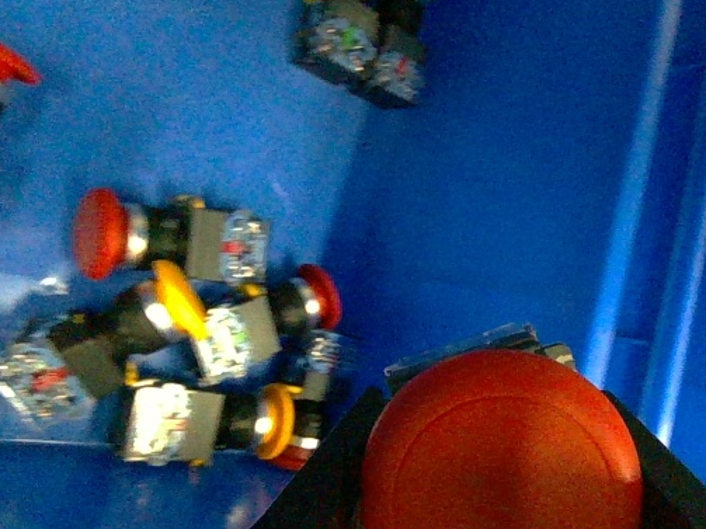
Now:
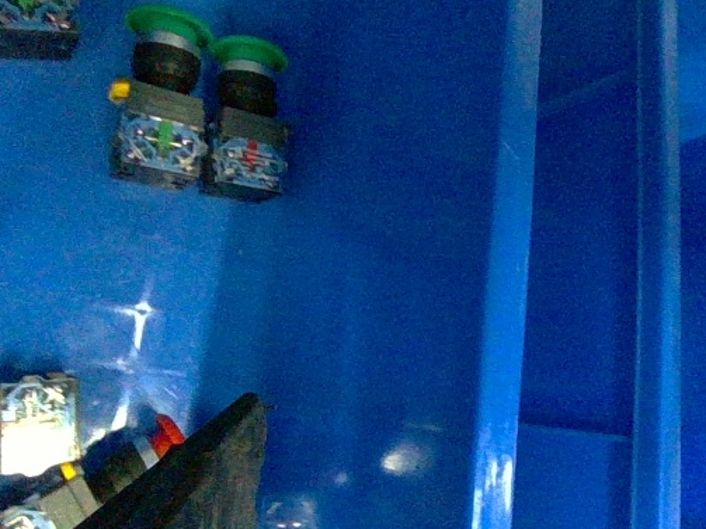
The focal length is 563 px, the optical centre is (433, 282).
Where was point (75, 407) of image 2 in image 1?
[266, 242]
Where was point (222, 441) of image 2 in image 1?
on the gripper
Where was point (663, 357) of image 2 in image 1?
[695, 280]
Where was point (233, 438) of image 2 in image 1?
on the gripper
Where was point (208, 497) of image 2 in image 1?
on the gripper
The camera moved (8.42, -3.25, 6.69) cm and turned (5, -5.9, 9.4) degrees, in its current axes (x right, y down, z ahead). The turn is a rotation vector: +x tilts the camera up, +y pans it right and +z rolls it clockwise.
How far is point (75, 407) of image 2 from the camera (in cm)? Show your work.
Match in image 1: (266, 242)
Lens distortion: small
Corrected for the turn = (266, 242) rotated by (-5, 5.9, -9.4) degrees = (327, 314)
Shift in x = 327 - 75 = 252 px
Pixels from centre = 327 - 433 = -106 px
Depth = (focal length · move right - pixels from centre · move ahead) / shift = (563 · 8.42 - (-106) · 6.69) / 252 = (4740.46 - (-709.14)) / 252 = 5449.6 / 252 = 21.6 cm
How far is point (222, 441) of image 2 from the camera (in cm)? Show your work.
Match in image 1: it moves with the camera, so can't triangulate
Depth ≈ 8.3 cm
